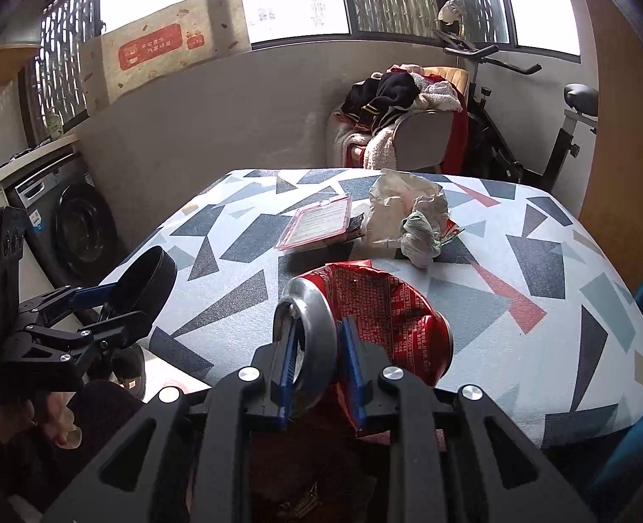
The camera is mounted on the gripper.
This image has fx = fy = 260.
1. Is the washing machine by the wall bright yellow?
No, it's dark grey or black.
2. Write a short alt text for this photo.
Gripper holding a can near a patterned table
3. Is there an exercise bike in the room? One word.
Yes
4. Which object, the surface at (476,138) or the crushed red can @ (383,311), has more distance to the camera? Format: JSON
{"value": "surface at (476,138)"}
